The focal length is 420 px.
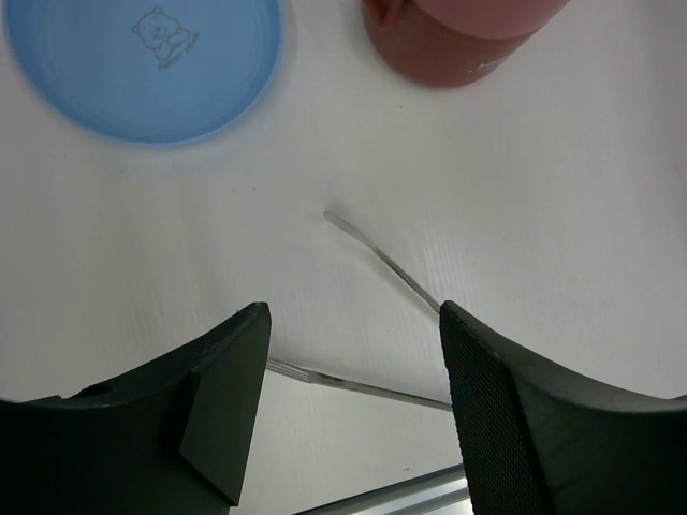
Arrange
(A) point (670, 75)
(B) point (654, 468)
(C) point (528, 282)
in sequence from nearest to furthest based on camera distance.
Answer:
1. (B) point (654, 468)
2. (C) point (528, 282)
3. (A) point (670, 75)

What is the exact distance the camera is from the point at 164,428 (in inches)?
2.81

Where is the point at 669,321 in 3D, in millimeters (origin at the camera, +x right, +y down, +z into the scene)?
(316, 62, 409)

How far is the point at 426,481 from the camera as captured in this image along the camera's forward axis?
14.18 inches

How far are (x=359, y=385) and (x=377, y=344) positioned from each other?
37mm

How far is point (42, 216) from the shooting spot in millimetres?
318

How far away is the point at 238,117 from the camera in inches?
13.06

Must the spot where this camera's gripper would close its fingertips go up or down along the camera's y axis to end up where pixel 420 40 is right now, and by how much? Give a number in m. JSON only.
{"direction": "up", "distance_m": 0.178}

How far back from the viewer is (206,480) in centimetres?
8.9

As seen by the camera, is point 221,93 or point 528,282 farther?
point 528,282

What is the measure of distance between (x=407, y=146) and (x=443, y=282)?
0.125m

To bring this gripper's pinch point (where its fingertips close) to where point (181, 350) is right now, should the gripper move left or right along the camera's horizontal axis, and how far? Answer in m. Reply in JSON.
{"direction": "left", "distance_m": 0.041}

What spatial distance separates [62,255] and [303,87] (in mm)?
235

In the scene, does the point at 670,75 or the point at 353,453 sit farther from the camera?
the point at 670,75

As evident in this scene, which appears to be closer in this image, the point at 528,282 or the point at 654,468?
the point at 654,468

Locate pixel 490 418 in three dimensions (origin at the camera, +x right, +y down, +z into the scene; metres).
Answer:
(0.031, 0.036, 0.093)

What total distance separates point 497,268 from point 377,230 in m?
0.117

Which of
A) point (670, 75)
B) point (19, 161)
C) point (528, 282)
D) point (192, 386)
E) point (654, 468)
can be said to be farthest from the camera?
point (670, 75)

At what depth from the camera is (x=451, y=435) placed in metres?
0.366

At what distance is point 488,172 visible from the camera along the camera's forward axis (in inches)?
15.09

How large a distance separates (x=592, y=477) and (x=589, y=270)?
1.289 feet

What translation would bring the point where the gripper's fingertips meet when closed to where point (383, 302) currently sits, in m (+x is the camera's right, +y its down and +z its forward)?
(0.029, 0.019, 0.212)

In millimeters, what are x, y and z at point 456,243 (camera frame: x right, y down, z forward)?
(96, -14, 375)

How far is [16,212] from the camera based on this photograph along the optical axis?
0.315 meters

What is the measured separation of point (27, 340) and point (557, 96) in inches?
19.75

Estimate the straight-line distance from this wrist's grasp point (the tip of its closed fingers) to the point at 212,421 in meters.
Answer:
0.067

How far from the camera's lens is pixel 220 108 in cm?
33.9
